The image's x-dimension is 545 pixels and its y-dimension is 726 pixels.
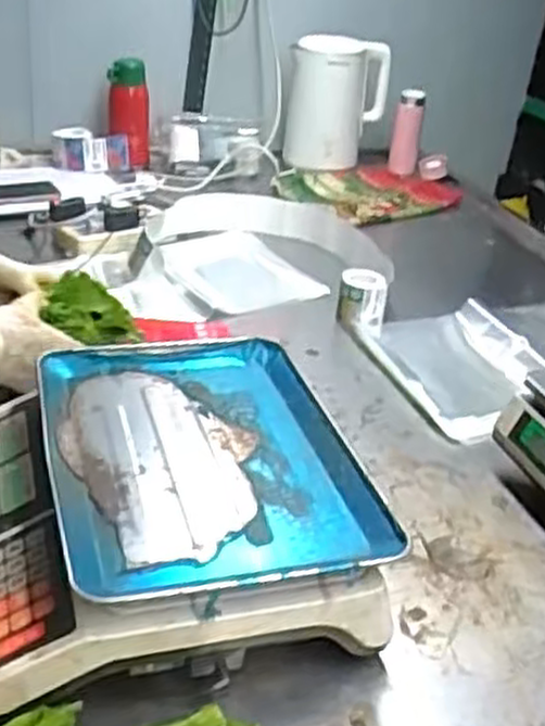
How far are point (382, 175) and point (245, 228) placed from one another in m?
0.503

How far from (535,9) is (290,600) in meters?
1.794

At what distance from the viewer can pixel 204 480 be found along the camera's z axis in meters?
0.666

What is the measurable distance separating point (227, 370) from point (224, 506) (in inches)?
8.63

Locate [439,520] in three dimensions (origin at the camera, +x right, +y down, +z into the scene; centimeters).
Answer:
(15.7, 14.9, 80.7)

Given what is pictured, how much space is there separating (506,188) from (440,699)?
1708 millimetres

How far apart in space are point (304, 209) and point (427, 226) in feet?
0.994

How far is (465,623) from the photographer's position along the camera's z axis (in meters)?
0.693

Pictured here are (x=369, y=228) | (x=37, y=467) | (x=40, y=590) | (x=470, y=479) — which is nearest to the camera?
(x=40, y=590)

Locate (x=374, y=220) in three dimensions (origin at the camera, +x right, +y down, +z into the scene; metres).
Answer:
(0.187, -0.262, 1.574)

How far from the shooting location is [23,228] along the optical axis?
1.393 metres

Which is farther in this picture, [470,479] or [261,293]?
[261,293]

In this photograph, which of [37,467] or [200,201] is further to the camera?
[200,201]

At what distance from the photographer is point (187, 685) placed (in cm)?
59.4

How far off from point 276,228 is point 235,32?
1.690 ft

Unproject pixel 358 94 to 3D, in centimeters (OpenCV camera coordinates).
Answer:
(17.5, -54.6, 173.8)

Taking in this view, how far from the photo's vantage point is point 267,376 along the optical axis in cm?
81.5

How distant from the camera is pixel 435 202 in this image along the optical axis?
1642mm

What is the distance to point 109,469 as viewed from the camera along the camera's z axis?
66.4cm

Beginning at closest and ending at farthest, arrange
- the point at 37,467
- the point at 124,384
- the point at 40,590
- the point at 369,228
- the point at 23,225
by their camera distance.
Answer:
1. the point at 40,590
2. the point at 37,467
3. the point at 124,384
4. the point at 23,225
5. the point at 369,228

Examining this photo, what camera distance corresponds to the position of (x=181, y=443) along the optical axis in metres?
0.714

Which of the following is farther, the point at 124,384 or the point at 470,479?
the point at 470,479

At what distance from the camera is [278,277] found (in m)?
1.437
